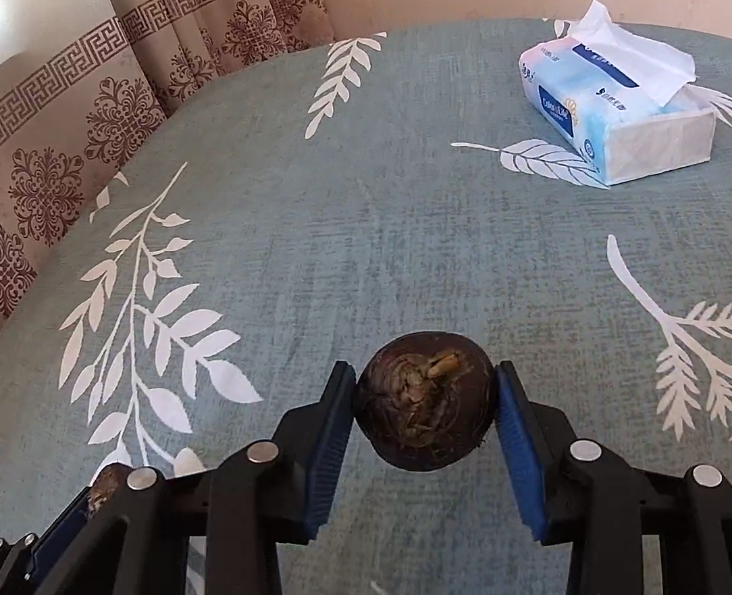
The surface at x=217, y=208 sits 0.304 metres from the camera.
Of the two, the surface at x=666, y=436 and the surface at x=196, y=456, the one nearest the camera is the surface at x=666, y=436.
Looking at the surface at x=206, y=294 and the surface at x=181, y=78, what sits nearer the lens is the surface at x=206, y=294.
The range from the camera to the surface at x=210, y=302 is 0.245 metres.
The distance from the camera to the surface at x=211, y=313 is 0.240 metres.
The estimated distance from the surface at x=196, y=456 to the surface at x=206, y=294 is 0.104 metres.
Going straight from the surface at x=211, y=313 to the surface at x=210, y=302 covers 0.009 metres.
